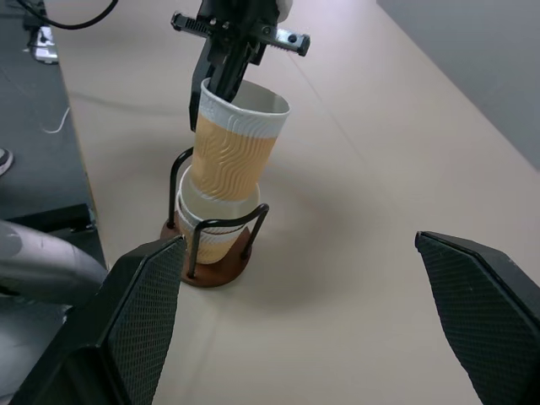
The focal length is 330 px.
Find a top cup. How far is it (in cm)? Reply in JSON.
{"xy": [237, 132], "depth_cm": 22.5}
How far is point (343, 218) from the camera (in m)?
0.453
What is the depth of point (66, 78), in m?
0.445
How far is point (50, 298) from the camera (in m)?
0.518
